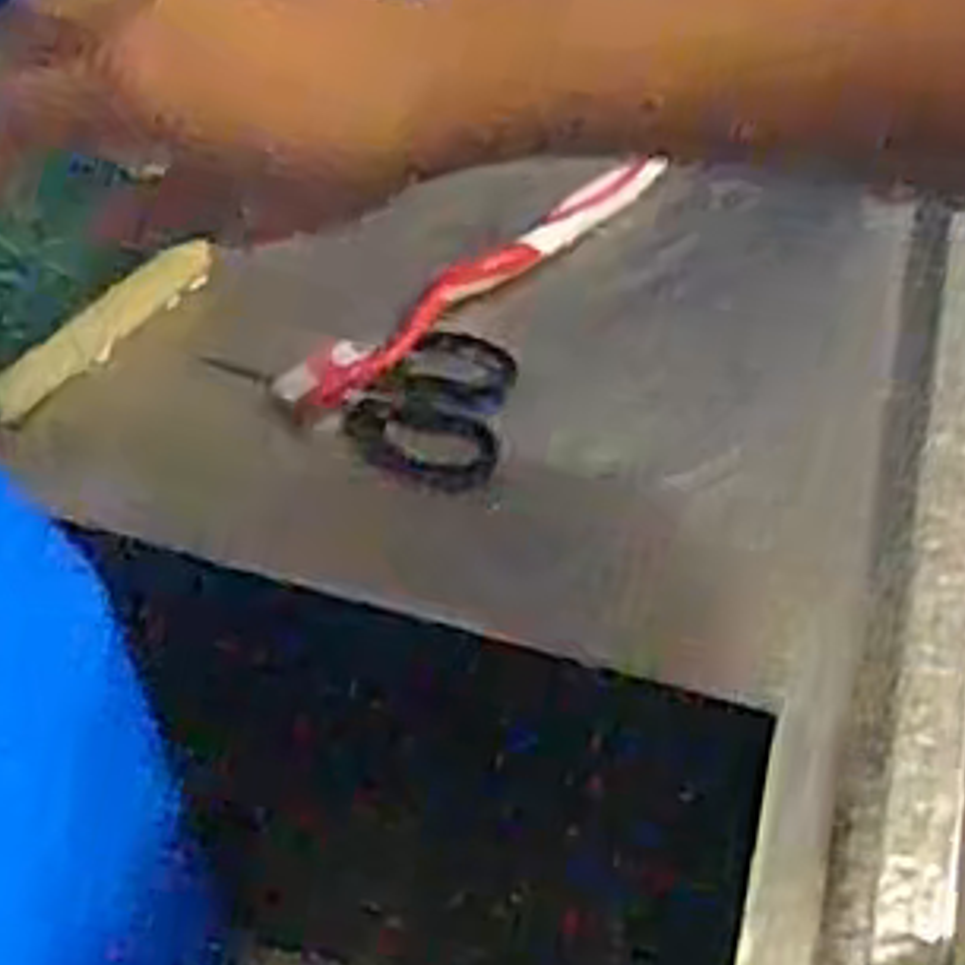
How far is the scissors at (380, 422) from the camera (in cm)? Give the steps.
Edges: (201, 359), (500, 444)
Physical size across the line of sight ~ 11.0 cm
Apparent size = sqrt((500 - 201)**2 + (444 - 359)**2) = 311 px
Focal length ~ 1820 px
Distance = focal length * physical size / apparent size = 1820 * 11.0 / 311 = 64.4 cm
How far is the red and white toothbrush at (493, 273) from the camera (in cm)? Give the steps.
Edges: (288, 405), (667, 163)
Physical size across the line of sight ~ 16.3 cm
Apparent size = sqrt((667 - 288)**2 + (405 - 163)**2) = 450 px
Distance = focal length * physical size / apparent size = 1820 * 16.3 / 450 = 65.9 cm
